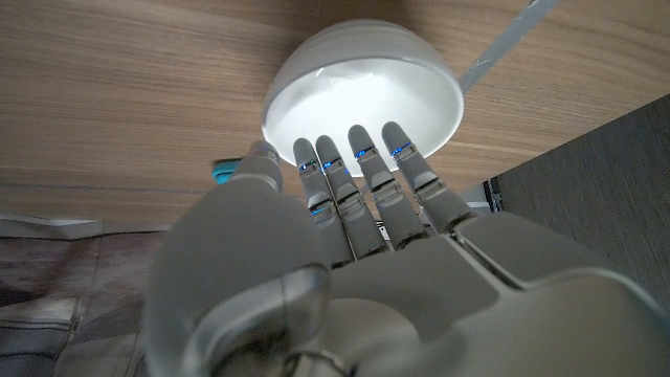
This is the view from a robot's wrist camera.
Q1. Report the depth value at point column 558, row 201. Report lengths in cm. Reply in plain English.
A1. 137.5 centimetres from the camera.

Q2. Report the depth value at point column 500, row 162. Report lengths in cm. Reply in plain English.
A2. 37.2 centimetres from the camera.

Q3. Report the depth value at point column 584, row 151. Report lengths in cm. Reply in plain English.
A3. 129.7 centimetres from the camera.

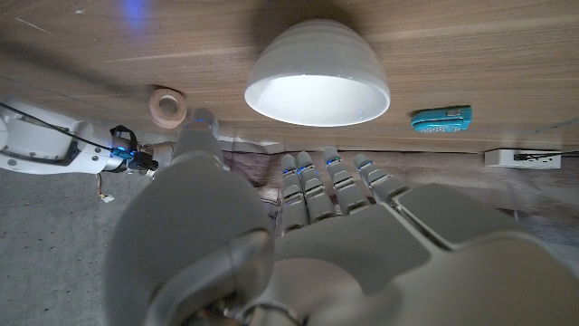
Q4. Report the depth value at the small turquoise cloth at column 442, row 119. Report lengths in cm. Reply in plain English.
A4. 34.0 centimetres from the camera.

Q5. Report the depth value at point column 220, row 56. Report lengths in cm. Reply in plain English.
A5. 25.0 centimetres from the camera.

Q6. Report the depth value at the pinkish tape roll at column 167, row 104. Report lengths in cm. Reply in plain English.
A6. 38.4 centimetres from the camera.

